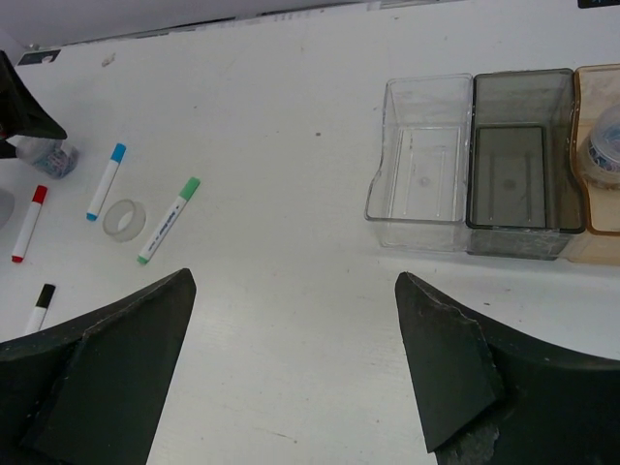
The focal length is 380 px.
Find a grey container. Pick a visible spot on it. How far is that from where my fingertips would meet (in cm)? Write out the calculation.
Where the fingertips would meet: at (294, 280), depth ~ 14.9 cm
Grey container: at (524, 196), depth ~ 35.4 cm
Ahead = object depth - fingertip depth = 35.4 - 14.9 = 20.5 cm
Right of the fingertips ~ 20.8 cm
Down from the fingertips ~ -5.6 cm
Total distance = sqrt(ahead**2 + right**2 + down**2) = sqrt(20.5**2 + 20.8**2 + (-5.6)**2) = 29.7 cm
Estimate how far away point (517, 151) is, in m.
0.375
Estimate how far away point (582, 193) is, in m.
0.279
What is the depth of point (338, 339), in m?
0.348
